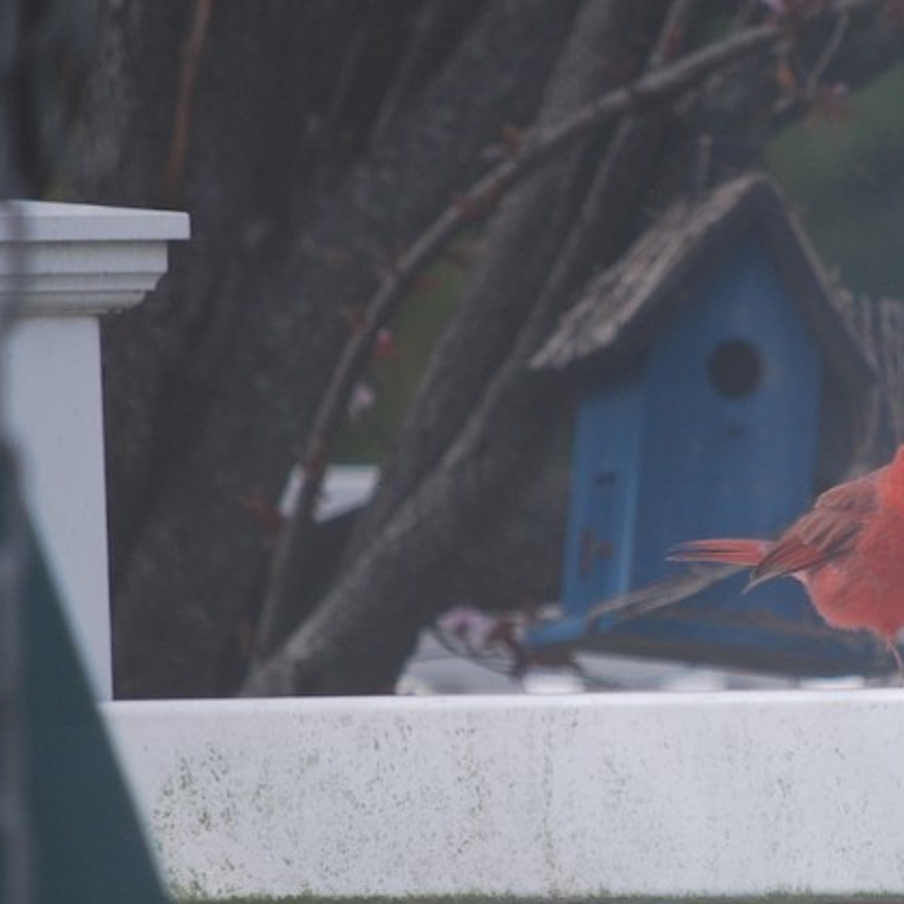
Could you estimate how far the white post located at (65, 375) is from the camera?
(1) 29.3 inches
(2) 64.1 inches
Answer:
(2) 64.1 inches
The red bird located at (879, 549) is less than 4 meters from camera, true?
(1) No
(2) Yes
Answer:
(2) Yes
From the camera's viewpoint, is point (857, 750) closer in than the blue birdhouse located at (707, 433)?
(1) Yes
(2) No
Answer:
(1) Yes
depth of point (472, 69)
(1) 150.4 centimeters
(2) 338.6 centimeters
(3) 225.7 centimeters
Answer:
(3) 225.7 centimeters
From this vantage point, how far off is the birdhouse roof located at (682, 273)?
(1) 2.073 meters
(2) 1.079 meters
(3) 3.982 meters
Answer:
(1) 2.073 meters
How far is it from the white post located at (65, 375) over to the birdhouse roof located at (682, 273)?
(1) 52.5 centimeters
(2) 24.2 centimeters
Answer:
(1) 52.5 centimeters
